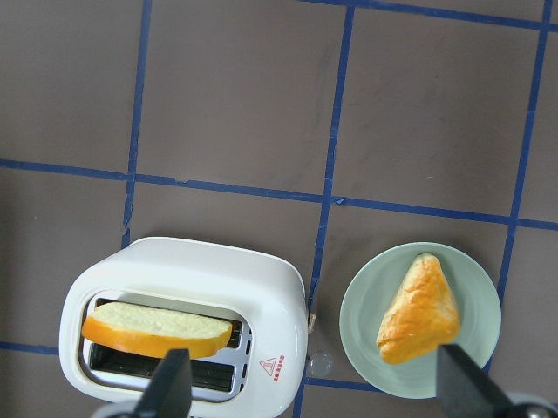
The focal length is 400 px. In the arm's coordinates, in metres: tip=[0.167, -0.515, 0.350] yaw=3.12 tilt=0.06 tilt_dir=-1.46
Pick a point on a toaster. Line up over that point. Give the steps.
Toaster: at (250, 289)
Going straight down, the gripper lands at: (293, 244)
Gap right in the image ≈ -0.042 m
Gap up in the image ≈ -0.021 m
Image right, in the arm's axes = (cos(yaw), sin(yaw)) = (cos(3.12), sin(3.12)) = (-1.000, 0.022)
Image up, in the arm's axes = (-sin(yaw), cos(yaw)) = (-0.022, -1.000)
Move = gap right · image right + gap up · image up = -0.042 · (-1.000, 0.022) + (-0.021) · (-0.022, -1.000) = (0.042, 0.020) m
Target = tip + move = (0.167, -0.515) + (0.042, 0.020) = (0.209, -0.495) m
Length of the move = √(0.042² + 0.020²) = 0.047 m
Lined up before the move (within 0.02 m)? 0.047 ≥ 0.02, so no
